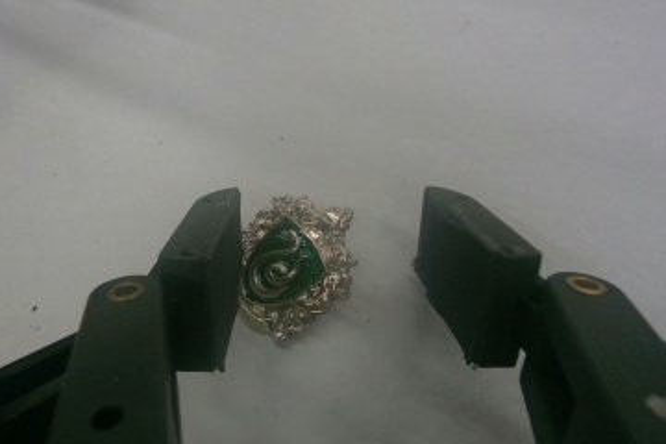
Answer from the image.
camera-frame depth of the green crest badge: 10 centimeters
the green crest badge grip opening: 3 centimeters
